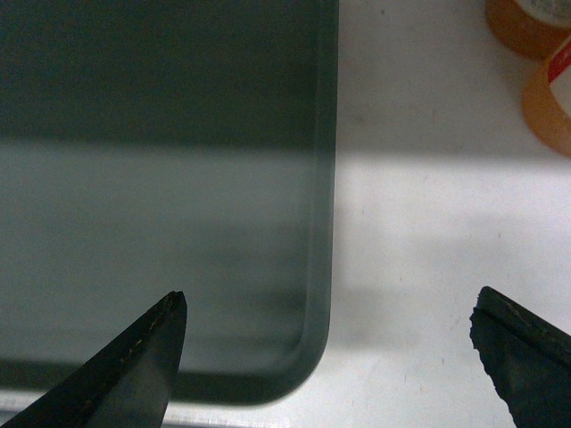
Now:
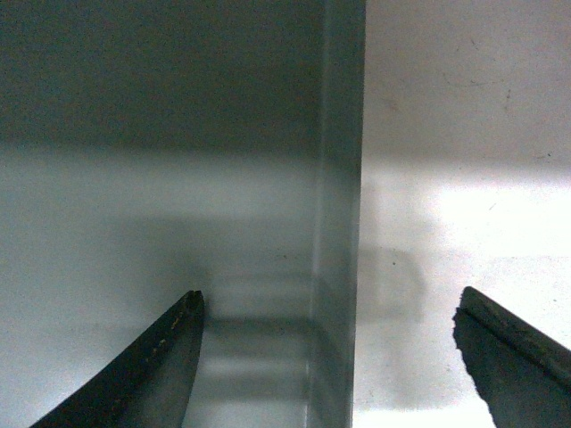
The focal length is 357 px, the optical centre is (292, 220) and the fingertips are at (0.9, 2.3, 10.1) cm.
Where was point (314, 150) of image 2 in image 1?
[310, 149]
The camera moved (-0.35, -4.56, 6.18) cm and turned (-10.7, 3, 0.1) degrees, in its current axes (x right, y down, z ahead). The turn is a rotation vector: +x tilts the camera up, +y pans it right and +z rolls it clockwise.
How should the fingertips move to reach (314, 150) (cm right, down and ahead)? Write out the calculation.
In image 1: (310, 149)
Lens distortion: small
Corrected for the turn = (310, 149) rotated by (10.7, -3, -0.1) degrees = (292, 76)
Shift in y = 76 - 150 = -74 px
Pixels from centre = 76 - 220 = -144 px
Depth = (focal length * move down - pixels from centre * move ahead) / shift = (357 * (-4.56) - (-144) * 6.18) / (-74) = (-1627.92 - (-889.92)) / (-74) = -738 / (-74) = 10.0 cm
Right of the camera = (x - centre x) * depth / focal length = (314 - 292) * 10.0 / 357 = 0.6 cm
Down from the camera = (y - centre y) * depth / focal length = (150 - 220) * 10.0 / 357 = -2.0 cm
Offset = (right, down, depth) - fingertips = (0.6, -2.0, 10.0) - (0.9, 2.3, 10.1) = (-0.3, -4.3, -0.1) cm
Is that point where the fingertips would close? no
